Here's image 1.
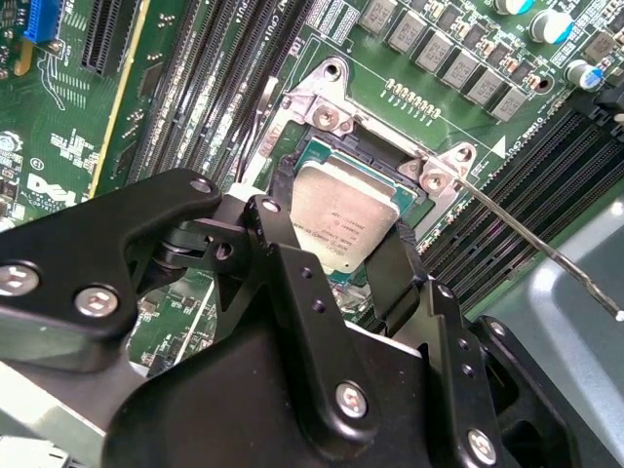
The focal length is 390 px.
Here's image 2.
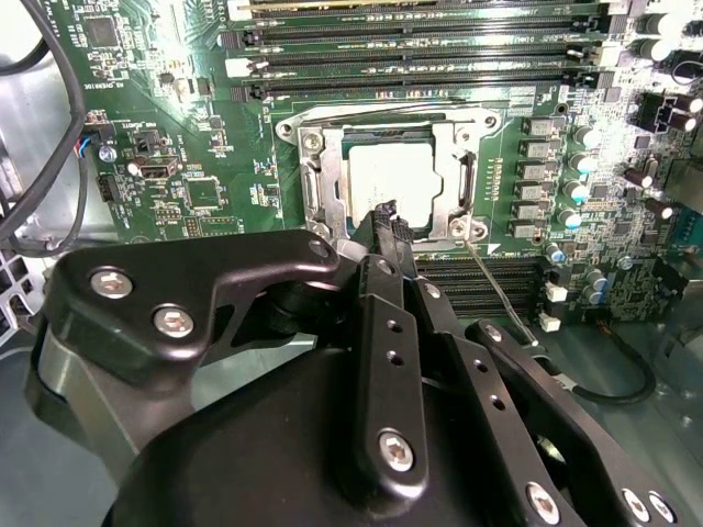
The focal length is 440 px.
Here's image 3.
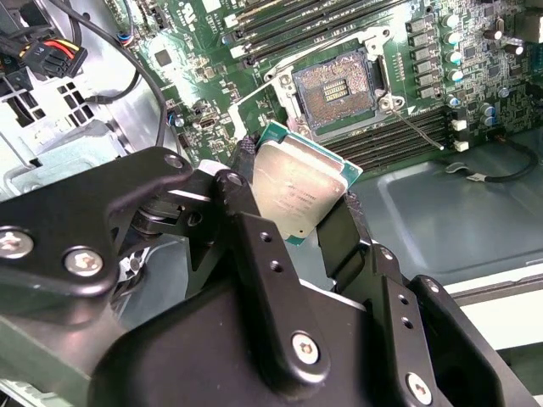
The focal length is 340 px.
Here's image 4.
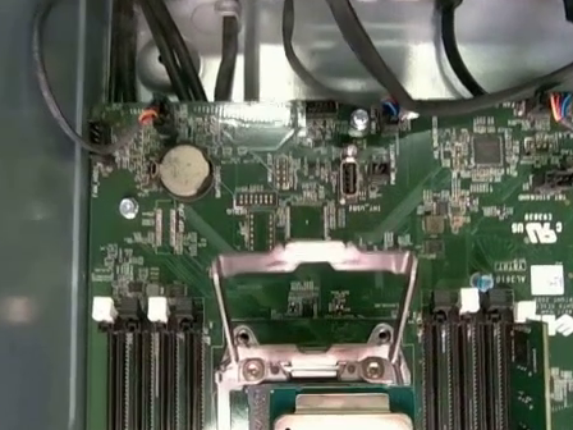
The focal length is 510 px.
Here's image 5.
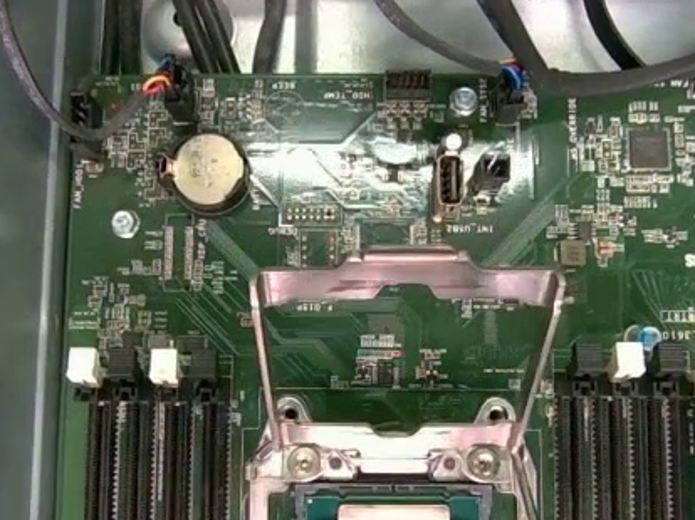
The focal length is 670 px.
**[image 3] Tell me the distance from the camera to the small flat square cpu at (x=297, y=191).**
I'd estimate 6.0 inches.

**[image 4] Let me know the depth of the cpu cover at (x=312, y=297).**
The cpu cover at (x=312, y=297) sits about 7.9 inches away.

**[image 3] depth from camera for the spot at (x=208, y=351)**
It's 2.4 inches away.

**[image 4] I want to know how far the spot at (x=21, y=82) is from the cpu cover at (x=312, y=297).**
Estimated: 5.0 inches.

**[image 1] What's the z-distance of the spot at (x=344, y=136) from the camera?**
5.4 inches.

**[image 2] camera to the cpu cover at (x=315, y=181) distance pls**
8.2 inches from the camera.

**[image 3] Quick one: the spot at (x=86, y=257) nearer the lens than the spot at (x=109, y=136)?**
yes

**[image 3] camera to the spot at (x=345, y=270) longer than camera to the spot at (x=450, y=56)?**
no

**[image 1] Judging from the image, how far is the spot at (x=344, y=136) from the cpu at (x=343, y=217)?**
Around 1.2 inches, point to point.

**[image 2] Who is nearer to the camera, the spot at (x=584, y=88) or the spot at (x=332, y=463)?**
That's the spot at (x=332, y=463).

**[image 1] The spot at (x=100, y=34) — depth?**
4.6 inches or so.

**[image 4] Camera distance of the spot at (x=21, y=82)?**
About 6.6 inches from the camera.

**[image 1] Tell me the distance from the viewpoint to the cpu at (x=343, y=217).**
Roughly 5.8 inches.

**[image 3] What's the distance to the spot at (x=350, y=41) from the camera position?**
Depth: 10.0 inches.

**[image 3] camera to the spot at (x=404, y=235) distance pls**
The spot at (x=404, y=235) sits about 9.7 inches away.

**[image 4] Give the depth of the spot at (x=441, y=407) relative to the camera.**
Depth: 7.5 inches.

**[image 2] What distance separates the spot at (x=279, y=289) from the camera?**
About 4.3 inches from the camera.

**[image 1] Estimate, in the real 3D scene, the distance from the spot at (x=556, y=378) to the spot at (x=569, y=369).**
Roughly 0.2 inches in a straight line.

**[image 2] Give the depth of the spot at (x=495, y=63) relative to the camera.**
Looks like 7.3 inches.

